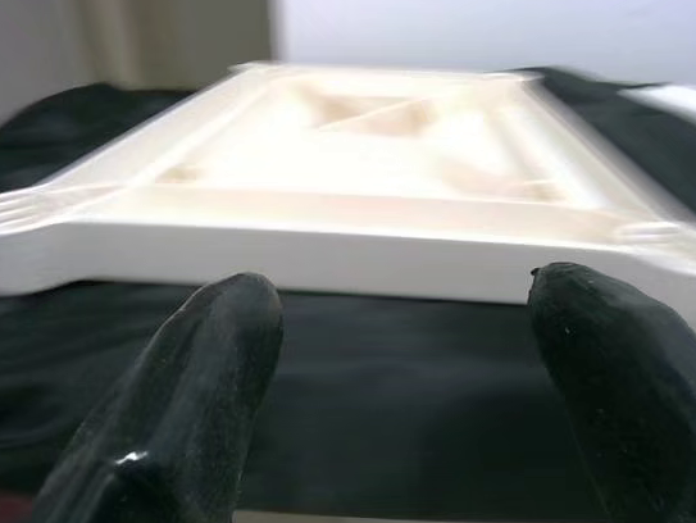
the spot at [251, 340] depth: 3.2 in.
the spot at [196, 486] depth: 2.5 in.
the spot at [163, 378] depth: 2.5 in.
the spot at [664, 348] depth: 2.6 in.
